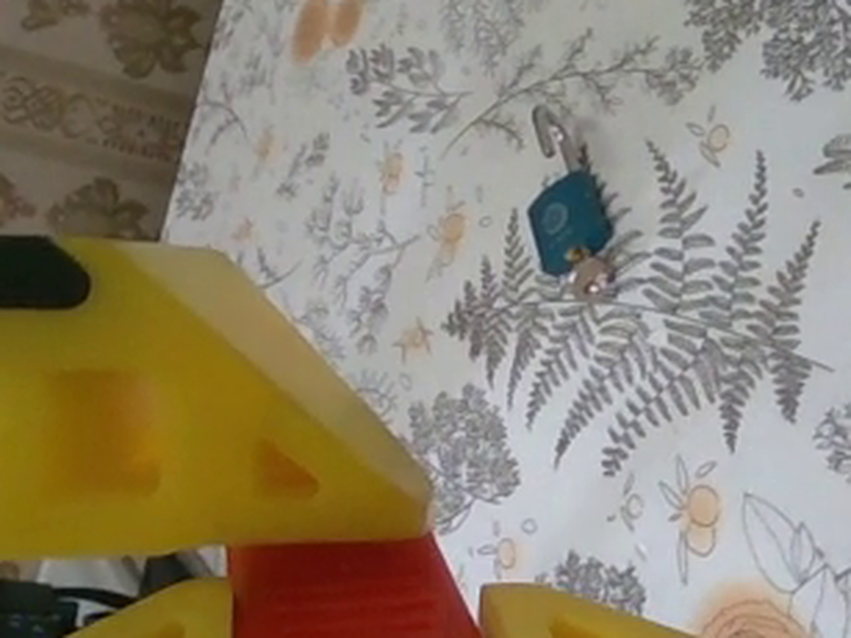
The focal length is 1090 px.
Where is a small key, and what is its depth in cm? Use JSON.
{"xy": [572, 228], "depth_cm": 33.2}
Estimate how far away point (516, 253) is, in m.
0.37
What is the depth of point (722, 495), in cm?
27.4
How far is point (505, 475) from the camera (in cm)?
35.0
